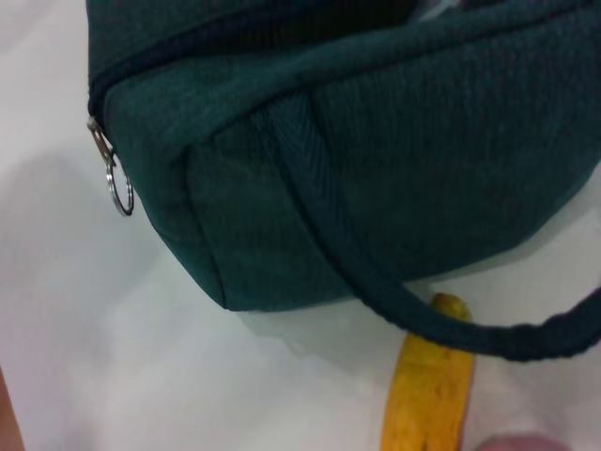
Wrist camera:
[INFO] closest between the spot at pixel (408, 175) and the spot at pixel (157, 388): The spot at pixel (408, 175)
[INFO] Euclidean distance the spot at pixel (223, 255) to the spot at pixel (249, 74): 9.6 cm
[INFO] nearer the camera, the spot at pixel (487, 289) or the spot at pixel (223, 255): The spot at pixel (223, 255)
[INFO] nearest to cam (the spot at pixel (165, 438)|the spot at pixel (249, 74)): The spot at pixel (249, 74)
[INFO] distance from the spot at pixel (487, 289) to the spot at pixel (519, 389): 5.1 cm
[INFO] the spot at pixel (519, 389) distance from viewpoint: 28.1 cm
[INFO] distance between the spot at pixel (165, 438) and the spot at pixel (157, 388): 2.7 cm
